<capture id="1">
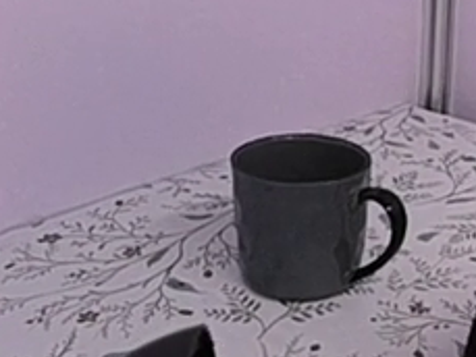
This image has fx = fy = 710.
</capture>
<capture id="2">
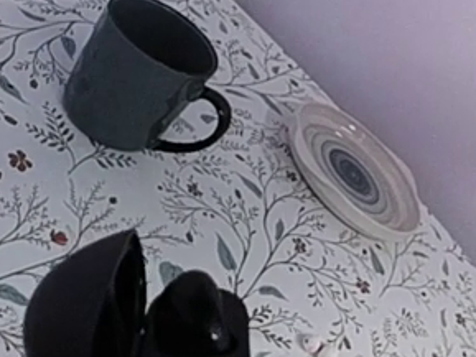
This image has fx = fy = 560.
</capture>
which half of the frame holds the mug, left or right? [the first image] right
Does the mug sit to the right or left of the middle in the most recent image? left
